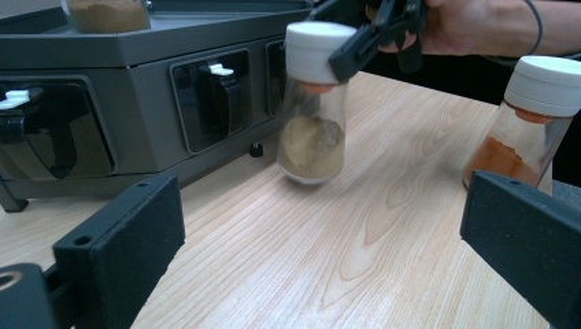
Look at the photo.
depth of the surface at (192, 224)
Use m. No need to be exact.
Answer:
0.26 metres
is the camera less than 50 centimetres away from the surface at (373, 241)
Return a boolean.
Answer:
true
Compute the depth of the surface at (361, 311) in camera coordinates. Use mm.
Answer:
201 millimetres
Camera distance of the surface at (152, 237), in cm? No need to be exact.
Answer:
8 centimetres
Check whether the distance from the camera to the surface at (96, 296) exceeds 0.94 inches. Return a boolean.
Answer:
true
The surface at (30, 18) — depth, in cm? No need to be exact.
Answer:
31 centimetres
